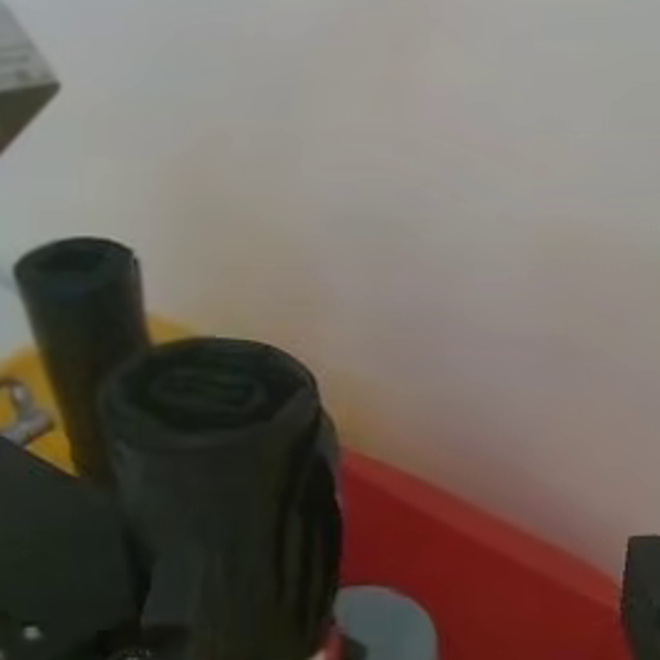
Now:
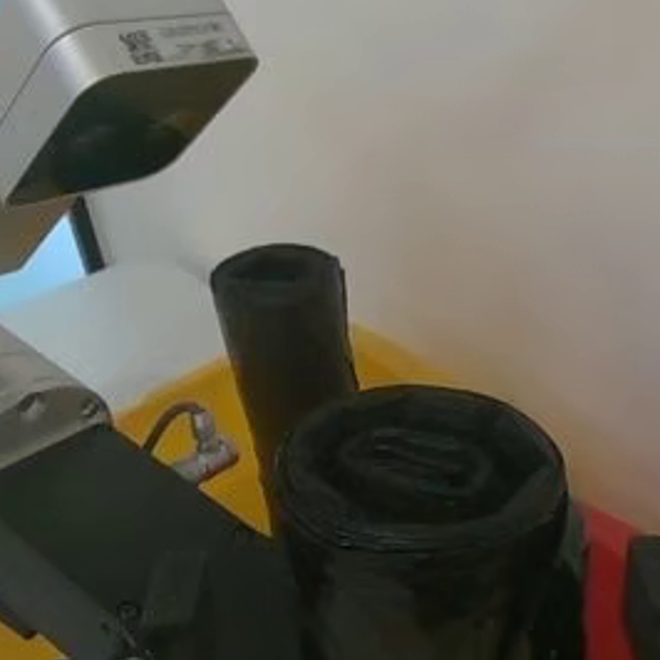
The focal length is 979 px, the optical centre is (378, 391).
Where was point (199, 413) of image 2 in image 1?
[18, 386]
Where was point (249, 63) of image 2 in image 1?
[53, 87]
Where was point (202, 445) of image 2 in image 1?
[22, 413]
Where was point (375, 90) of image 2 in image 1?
[156, 93]
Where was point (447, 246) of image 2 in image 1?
[231, 235]
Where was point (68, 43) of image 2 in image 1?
out of view
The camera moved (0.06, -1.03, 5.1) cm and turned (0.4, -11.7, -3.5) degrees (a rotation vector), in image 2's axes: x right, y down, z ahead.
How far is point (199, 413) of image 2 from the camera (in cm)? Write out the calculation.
Match in image 1: (18, 386)
Lens distortion: small
With the camera's turn undone = (18, 386) rotated by (-0.4, 11.7, 3.5) degrees = (232, 378)
Parallax in y = 378 − 413 = -35 px
Pixels from centre = 378 − 391 = -13 px
Depth = (focal length × move down − pixels from centre × move ahead) ÷ parallax = (979 × (-1.03) − (-13) × 5.1) ÷ (-35) = (-1008.37 − (-66.3)) ÷ (-35) = -942.07 ÷ (-35) = 26.9 cm
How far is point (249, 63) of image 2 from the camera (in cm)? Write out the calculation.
Match in image 1: (53, 87)
Lens distortion: small
With the camera's turn undone = (53, 87) rotated by (-0.4, 11.7, 3.5) degrees = (282, 95)
Parallax in x = 282 − 249 = 33 px
Pixels from centre = 282 − 378 = -96 px
Depth = (focal length × move right − pixels from centre × move ahead) ÷ parallax = (979 × 0.06 − (-96) × 5.1) ÷ 33 = (58.74 − (-489.6)) ÷ 33 = 548.34 ÷ 33 = 16.6 cm
